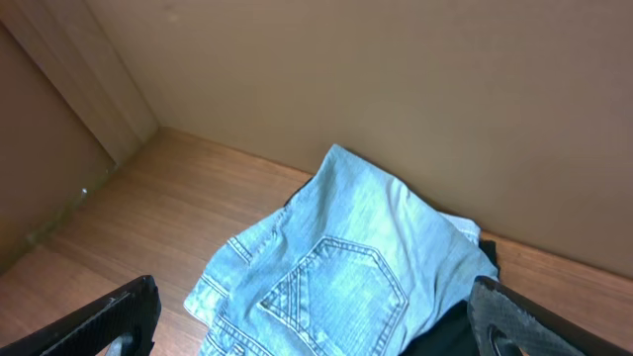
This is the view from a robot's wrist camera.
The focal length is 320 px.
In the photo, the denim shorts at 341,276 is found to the right of the gripper.
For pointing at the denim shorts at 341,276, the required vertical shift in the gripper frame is down.
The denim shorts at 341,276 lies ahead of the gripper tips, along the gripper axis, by 20.2 centimeters.
